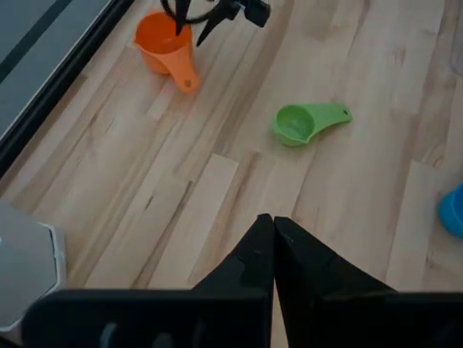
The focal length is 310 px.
Which side edge of the image, right or left, would the green measuring cup reach first if pushed sideways along the shortest route out? Right.
Quick one, camera's view: which side of the green measuring cup is closer to the gripper, right or left? Left.
